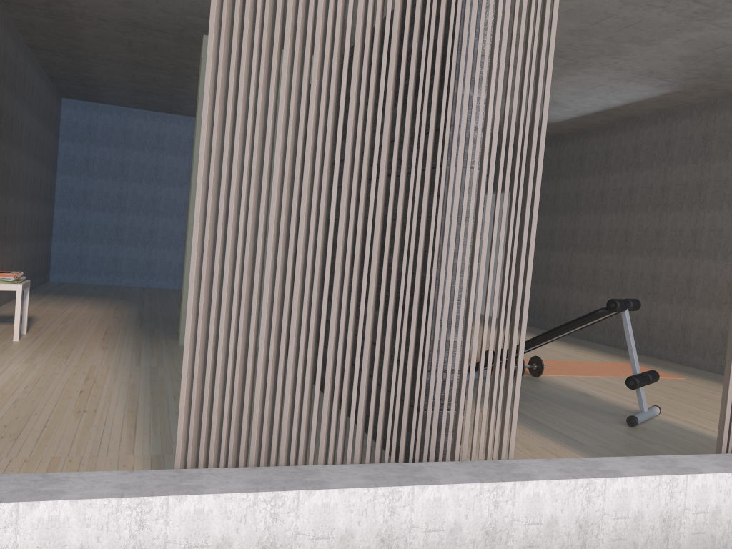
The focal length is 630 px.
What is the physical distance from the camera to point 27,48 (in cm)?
682

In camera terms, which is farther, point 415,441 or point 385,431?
point 385,431

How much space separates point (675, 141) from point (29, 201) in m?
7.47

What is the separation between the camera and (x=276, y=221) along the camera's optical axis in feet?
6.03

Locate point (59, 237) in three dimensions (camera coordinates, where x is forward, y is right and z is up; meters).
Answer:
(9.62, -4.65, 0.56)

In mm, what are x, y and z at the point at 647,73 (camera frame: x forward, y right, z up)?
(5861, 2600, 1860)

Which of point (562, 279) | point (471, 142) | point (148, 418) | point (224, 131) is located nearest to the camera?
point (224, 131)

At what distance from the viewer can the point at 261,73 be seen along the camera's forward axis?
5.86 ft

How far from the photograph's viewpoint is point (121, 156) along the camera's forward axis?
9.82 m

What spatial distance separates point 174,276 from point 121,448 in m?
7.86

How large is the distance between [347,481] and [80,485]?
2.27 feet

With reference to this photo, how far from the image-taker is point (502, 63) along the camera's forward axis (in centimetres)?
203

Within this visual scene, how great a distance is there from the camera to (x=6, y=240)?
6522 millimetres

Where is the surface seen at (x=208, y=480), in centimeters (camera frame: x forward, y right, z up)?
(170, -42, -55)

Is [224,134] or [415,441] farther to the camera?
[415,441]

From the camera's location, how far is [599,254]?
799 cm

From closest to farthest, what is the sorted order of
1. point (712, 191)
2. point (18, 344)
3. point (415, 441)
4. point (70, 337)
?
point (415, 441), point (18, 344), point (70, 337), point (712, 191)

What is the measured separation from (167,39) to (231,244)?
16.8 feet

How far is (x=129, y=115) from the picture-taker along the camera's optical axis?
9820 mm

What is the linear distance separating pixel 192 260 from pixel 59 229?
8907mm

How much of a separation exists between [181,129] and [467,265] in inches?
353

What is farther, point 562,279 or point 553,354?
point 562,279

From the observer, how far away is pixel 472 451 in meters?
2.09
